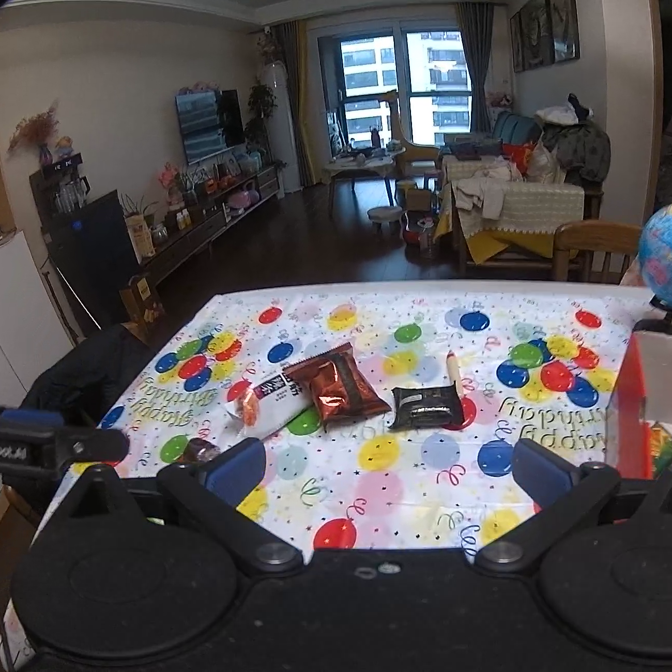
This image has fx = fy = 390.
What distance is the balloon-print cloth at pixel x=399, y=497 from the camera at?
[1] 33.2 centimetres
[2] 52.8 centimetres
1
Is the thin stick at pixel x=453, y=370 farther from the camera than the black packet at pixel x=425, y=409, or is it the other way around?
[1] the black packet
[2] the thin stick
2
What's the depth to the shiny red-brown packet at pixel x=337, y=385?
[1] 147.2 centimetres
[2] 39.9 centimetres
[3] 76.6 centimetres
2
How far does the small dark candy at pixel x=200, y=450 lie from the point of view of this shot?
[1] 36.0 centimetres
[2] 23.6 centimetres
1
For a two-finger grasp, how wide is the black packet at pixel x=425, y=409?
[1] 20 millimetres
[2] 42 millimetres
2
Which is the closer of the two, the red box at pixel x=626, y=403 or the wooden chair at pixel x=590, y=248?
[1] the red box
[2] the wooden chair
1
